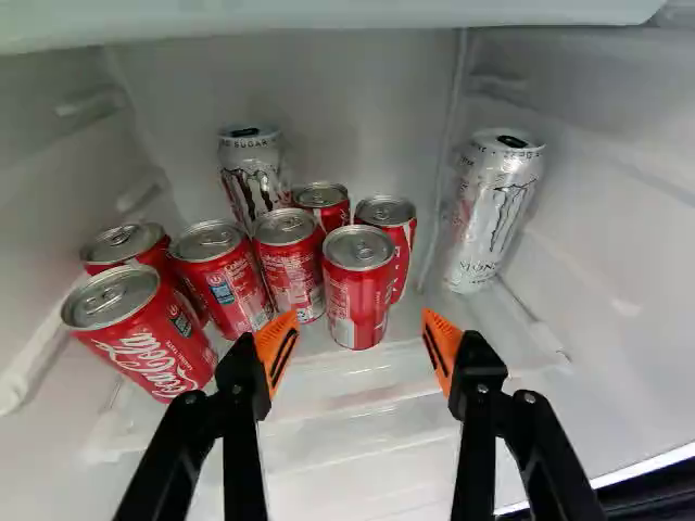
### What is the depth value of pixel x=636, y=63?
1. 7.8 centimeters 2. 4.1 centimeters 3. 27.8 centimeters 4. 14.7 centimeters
4. 14.7 centimeters

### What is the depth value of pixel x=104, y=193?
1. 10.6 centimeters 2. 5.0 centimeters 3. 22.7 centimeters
3. 22.7 centimeters

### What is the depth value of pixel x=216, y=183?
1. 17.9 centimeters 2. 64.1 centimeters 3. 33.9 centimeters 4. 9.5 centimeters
3. 33.9 centimeters

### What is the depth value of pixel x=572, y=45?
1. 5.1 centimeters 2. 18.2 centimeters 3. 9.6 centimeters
2. 18.2 centimeters

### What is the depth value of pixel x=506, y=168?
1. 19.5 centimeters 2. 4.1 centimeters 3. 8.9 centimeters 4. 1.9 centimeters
1. 19.5 centimeters

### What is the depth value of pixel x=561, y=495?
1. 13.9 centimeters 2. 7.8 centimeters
2. 7.8 centimeters

